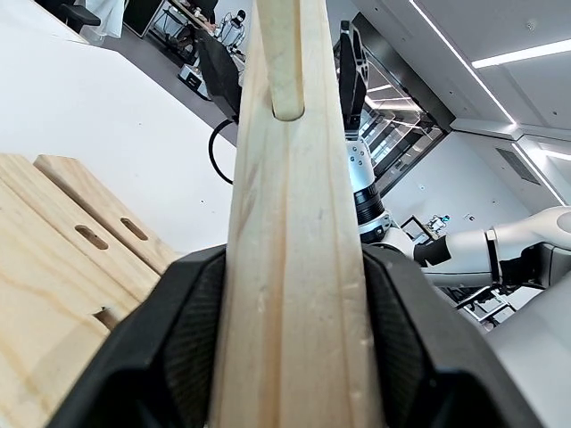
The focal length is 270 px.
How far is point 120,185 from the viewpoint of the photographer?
1.095ft

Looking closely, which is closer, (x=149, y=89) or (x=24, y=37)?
(x=24, y=37)

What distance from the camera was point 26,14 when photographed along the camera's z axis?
0.48 meters

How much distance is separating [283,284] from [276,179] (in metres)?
0.04

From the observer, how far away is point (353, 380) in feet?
0.21

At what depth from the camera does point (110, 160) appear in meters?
0.35

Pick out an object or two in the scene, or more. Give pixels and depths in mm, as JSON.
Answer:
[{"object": "leg", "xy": [290, 224], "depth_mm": 83}]

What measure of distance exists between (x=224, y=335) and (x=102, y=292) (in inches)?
7.01

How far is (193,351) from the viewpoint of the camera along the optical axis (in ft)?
0.20

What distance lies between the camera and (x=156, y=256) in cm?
26.9

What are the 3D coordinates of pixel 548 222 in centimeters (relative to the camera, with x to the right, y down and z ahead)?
(26.7, -1.2, 28.0)

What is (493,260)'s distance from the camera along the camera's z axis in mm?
319

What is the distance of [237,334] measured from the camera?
73 millimetres

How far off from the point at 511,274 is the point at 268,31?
362mm

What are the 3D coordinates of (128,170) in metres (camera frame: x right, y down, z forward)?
(-0.218, -0.084, 0.363)

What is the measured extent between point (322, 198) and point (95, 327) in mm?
186

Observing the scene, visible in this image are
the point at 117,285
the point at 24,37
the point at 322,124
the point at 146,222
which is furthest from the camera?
the point at 24,37

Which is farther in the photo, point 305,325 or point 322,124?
point 322,124
